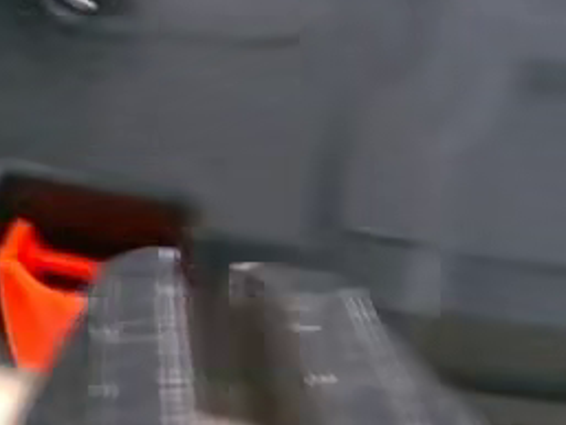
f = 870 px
<question>If I'm looking through this camera, how far away is the spot at pixel (45, 349)?</question>
<answer>About 142 mm</answer>
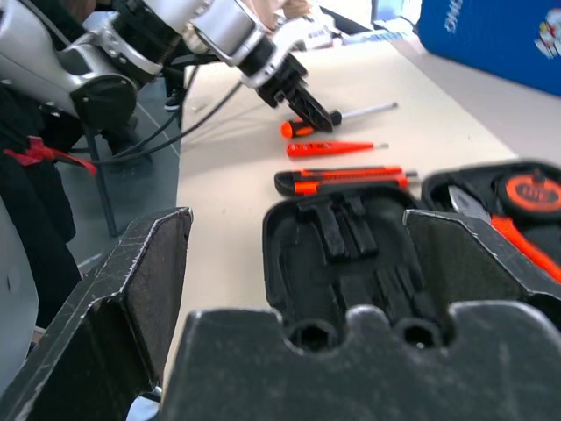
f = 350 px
<question>If I'm looking through this camera, how far away is the spot at pixel (120, 313)?</question>
<answer>About 58 mm</answer>
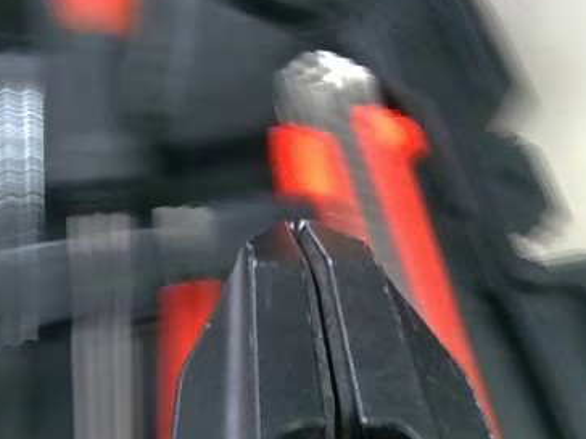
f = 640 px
<question>If I'm looking through this camera, how far away is the spot at pixel (503, 163)?</question>
<answer>About 131 mm</answer>
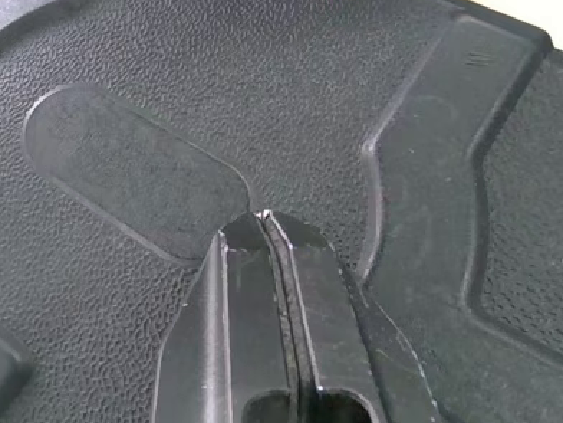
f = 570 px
<question>If I'm looking through this camera, how far away is the spot at pixel (213, 29)?</question>
<answer>About 129 mm</answer>
